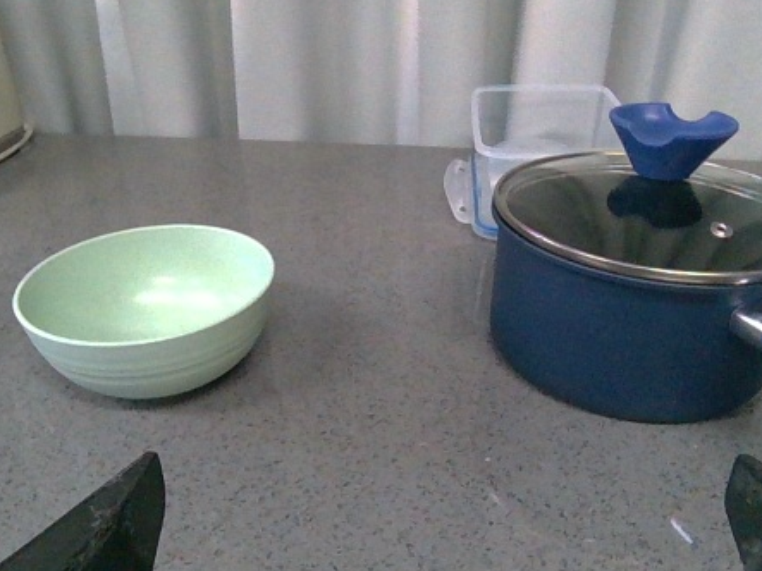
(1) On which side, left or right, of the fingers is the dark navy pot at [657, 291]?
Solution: right
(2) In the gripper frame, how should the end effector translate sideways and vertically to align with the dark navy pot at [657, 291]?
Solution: right by 118 mm, down by 74 mm
